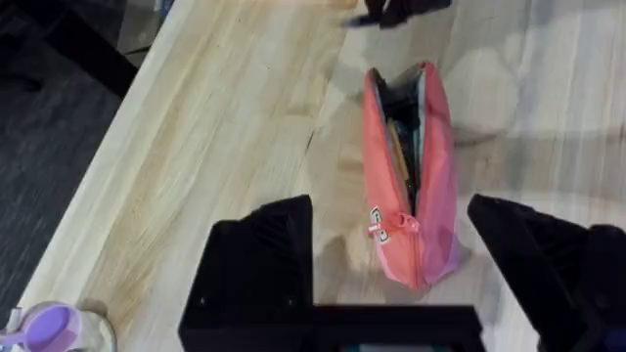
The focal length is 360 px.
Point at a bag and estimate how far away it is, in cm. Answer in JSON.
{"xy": [429, 167], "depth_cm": 33.1}
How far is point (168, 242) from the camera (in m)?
0.457
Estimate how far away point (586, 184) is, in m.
0.375
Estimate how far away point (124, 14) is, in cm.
186.1
